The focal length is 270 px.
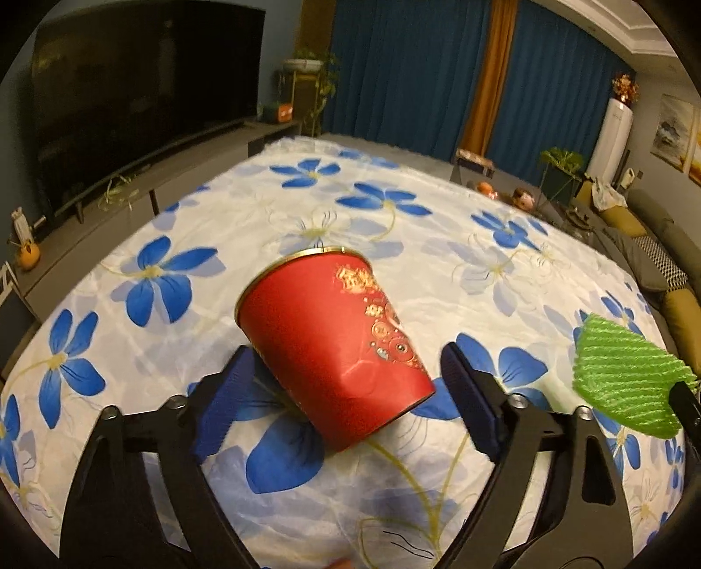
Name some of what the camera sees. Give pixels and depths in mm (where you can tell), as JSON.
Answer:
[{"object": "large dark TV", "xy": [145, 101]}, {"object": "red paper cup", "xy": [324, 345], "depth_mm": 102}, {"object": "flowered cloth", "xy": [438, 272], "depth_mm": 228}]

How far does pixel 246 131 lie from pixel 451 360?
1.790m

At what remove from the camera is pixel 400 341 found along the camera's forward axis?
0.357 feet

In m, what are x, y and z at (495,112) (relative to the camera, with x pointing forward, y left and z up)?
(2.171, -1.622, 1.834)

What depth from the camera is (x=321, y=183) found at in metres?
0.327

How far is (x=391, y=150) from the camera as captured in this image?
8.915 feet

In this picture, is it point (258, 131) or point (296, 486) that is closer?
point (296, 486)

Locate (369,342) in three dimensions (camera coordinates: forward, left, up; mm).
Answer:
(105, -9, -25)

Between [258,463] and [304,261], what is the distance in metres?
0.104

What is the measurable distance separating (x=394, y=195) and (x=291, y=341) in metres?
0.272

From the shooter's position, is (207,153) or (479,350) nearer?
(479,350)

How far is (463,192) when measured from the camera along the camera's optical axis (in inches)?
15.22

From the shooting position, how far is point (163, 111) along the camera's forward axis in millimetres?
876

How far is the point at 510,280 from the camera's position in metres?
0.236

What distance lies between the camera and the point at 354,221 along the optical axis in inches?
10.54

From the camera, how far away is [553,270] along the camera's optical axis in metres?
0.268

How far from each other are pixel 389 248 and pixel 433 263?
4.4 cm

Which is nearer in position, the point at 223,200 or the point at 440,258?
the point at 440,258
